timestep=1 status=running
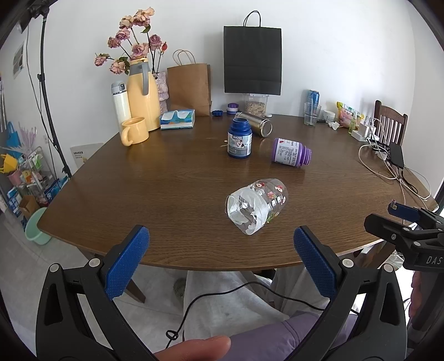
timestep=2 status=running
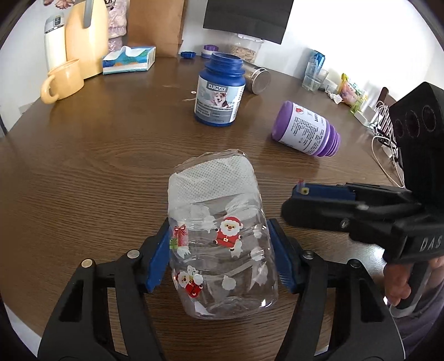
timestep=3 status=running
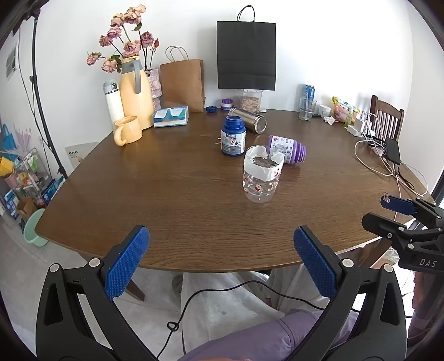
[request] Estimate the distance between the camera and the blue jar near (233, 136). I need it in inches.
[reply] 16.2
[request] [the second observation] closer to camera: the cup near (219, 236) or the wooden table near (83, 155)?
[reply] cup
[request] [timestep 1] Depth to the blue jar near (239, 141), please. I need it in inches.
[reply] 16.6
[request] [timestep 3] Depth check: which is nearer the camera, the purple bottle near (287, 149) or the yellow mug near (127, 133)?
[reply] purple bottle
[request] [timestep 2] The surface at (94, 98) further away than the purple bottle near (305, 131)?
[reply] yes
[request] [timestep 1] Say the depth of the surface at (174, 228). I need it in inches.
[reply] 10.7
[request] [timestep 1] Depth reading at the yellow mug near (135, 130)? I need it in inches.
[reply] 20.4
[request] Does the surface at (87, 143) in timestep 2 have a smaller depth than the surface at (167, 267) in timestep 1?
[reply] yes
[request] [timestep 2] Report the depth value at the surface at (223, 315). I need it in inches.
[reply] 2.5
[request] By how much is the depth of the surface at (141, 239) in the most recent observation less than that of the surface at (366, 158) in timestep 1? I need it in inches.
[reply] 15.1
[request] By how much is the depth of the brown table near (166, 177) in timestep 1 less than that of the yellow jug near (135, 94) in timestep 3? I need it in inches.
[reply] 5.5
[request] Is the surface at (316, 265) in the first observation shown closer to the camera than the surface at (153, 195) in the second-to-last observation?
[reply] yes
